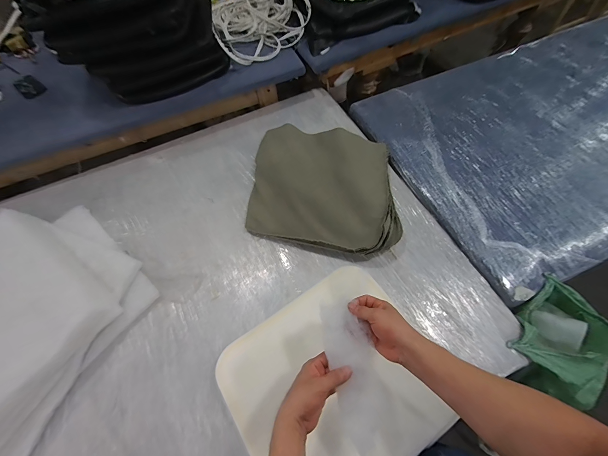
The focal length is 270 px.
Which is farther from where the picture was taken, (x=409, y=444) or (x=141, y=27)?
(x=141, y=27)

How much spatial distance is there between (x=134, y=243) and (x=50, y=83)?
827mm

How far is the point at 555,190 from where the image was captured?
2.790ft

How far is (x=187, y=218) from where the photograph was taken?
93.7cm

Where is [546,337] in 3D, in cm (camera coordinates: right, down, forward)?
(65.3, 29.4, 73.3)

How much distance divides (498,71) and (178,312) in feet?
4.99

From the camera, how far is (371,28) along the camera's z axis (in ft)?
3.57

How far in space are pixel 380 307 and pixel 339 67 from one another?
1.03 m

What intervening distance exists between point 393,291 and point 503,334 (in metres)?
0.28

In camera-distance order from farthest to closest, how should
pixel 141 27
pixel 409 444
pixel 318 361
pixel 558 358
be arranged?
pixel 141 27
pixel 558 358
pixel 409 444
pixel 318 361

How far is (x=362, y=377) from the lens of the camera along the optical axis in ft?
1.62

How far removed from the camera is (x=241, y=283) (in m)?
0.80

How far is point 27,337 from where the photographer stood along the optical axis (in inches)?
25.71

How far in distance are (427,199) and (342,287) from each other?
43.0 centimetres

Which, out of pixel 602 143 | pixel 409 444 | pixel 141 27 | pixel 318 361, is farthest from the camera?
pixel 602 143

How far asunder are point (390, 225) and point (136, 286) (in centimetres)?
73.9

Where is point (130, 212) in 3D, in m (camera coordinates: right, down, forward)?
(-0.599, -0.053, 0.938)

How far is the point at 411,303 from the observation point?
2.386ft

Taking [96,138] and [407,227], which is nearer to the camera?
[407,227]

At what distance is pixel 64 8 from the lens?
770 mm

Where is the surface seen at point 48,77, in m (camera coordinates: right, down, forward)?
(-1.043, -0.616, 1.112)

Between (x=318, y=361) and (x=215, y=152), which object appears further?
(x=215, y=152)

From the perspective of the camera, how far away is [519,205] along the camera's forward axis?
2.747 ft
